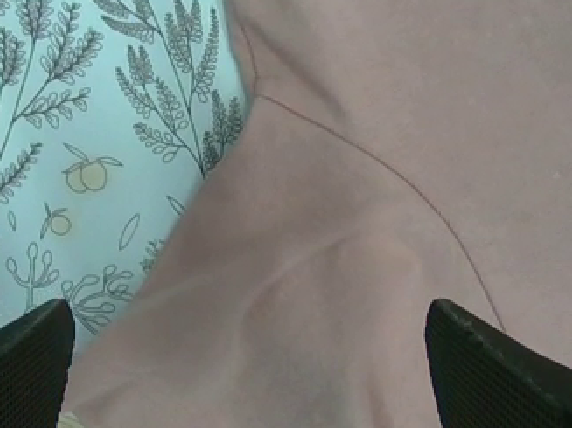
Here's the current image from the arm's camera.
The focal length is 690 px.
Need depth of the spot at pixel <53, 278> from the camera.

22.9 centimetres.

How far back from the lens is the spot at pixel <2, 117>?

21.6 centimetres.

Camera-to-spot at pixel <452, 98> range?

22.4 centimetres.

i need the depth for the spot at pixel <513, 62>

22.2 centimetres.

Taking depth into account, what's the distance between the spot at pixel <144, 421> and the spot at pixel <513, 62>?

17.5 centimetres.

